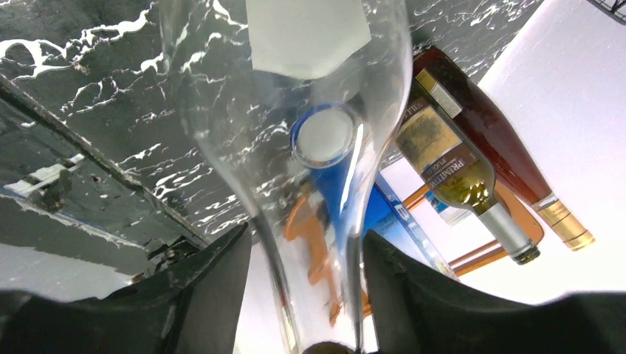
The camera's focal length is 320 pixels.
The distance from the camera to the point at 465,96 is 0.429 meters.
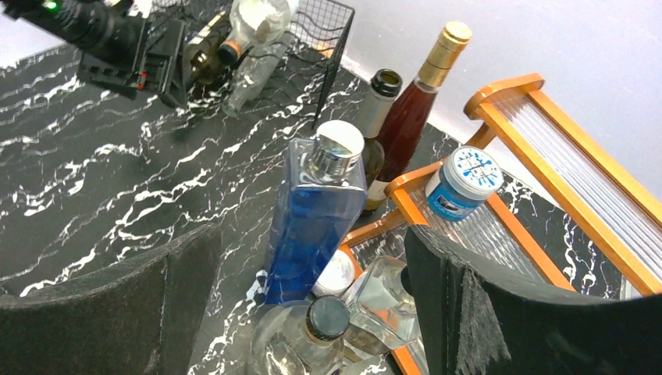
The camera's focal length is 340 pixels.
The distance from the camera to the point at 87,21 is 0.347 meters.
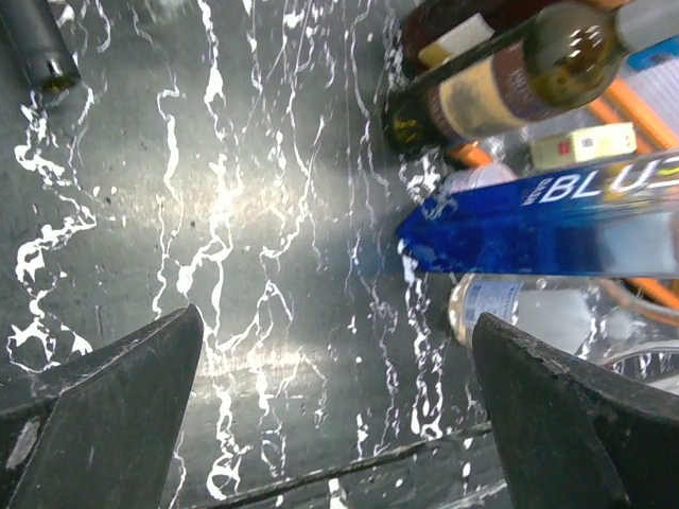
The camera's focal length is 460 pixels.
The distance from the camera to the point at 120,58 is 0.348 meters.
